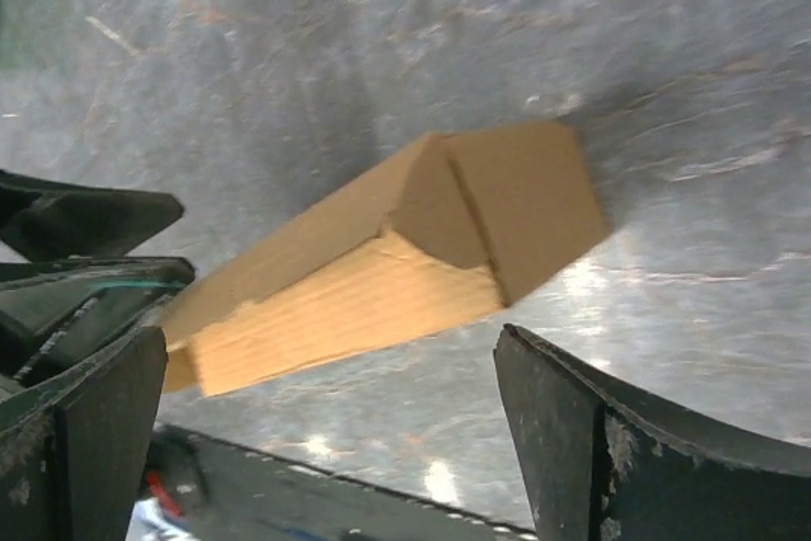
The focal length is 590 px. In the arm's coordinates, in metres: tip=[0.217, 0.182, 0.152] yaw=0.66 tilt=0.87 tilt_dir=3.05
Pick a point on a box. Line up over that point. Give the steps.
Box: pixel (438, 238)
Where the gripper would land: (403, 301)
Error right in the image: about 0.012 m
Error up in the image: about 0.022 m
Image right, in the arm's axes = (cos(yaw), sin(yaw)) = (cos(0.66), sin(0.66)) = (0.790, 0.613)
Image up, in the arm's axes = (-sin(yaw), cos(yaw)) = (-0.613, 0.790)
Move = error right * image right + error up * image up = 0.012 * (0.790, 0.613) + 0.022 * (-0.613, 0.790) = (-0.004, 0.025) m
Goal = tip + move = (0.217, 0.182) + (-0.004, 0.025) = (0.213, 0.207) m
Length of the move = sqrt((-0.004)^2 + 0.025^2) = 0.025 m
Lined up to begin with (within 0.02 m)? 0.025 >= 0.02, so no
